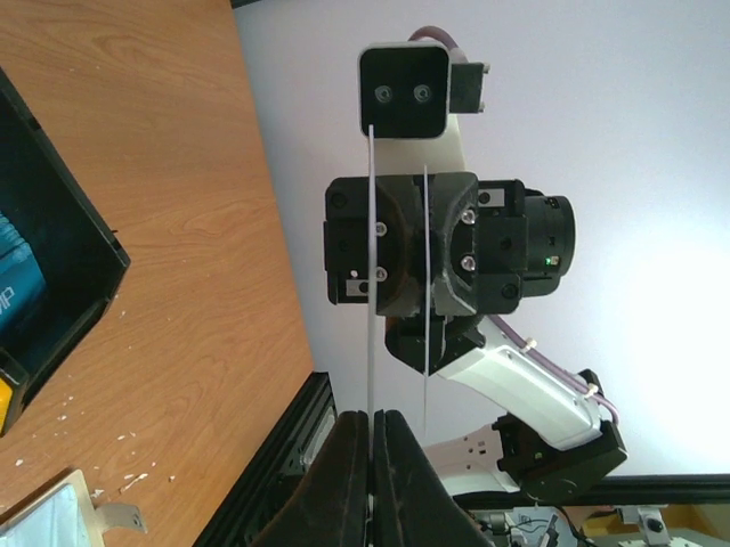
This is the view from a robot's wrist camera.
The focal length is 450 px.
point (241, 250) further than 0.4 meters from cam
yes

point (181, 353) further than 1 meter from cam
no

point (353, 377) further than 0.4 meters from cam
yes

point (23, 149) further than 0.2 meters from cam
yes

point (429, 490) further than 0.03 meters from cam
yes

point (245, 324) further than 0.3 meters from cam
yes

